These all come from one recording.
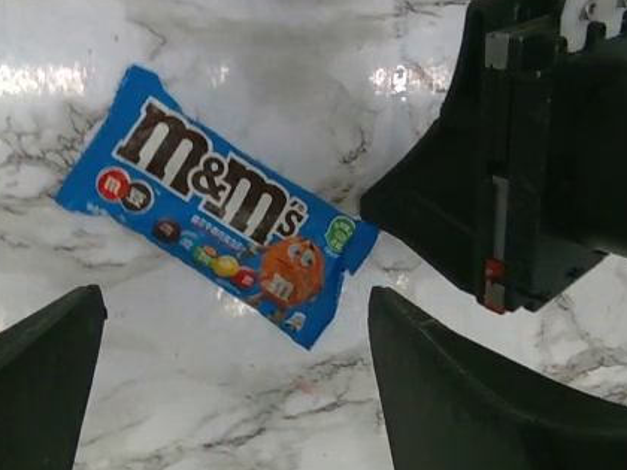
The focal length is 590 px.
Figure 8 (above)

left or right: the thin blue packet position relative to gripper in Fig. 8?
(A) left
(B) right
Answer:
(A)
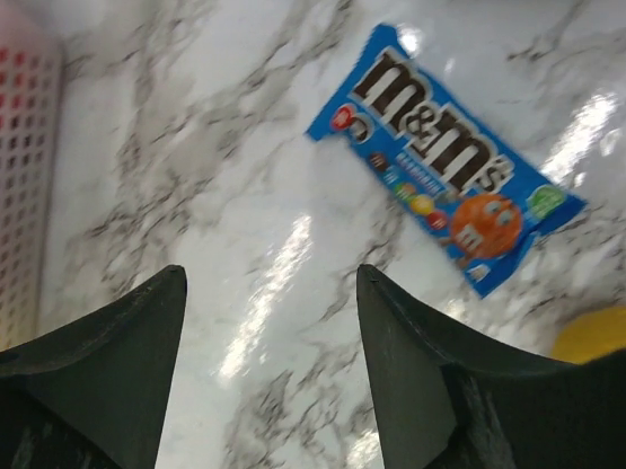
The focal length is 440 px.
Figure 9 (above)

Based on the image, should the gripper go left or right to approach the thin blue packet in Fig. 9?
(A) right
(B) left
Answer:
(A)
